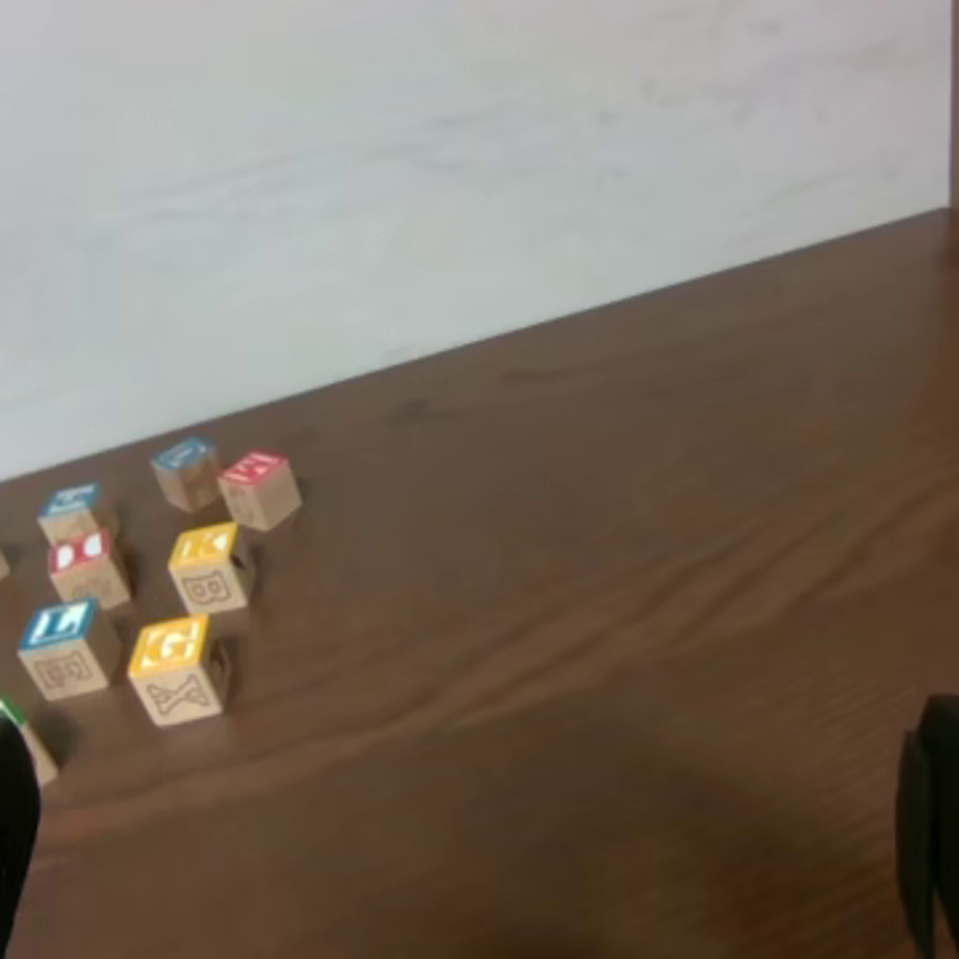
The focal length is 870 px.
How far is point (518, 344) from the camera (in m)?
0.62
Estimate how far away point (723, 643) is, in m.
0.33
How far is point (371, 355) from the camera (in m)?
0.62
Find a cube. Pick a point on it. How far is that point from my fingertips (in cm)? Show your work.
Where the fingertips would meet: pixel (450, 793), depth: about 9.5 cm
Cube: pixel (179, 664), depth: about 34.2 cm
Forward = object depth - fingertip depth = 34.2 - 9.5 = 24.7 cm
Right of the fingertips: about -10.8 cm
Down from the fingertips: about 4.0 cm
Straight-line distance = sqrt(forward^2 + right^2 + down^2) = sqrt(24.7^2 + (-10.8)^2 + 4.0^2) = 27.3 cm
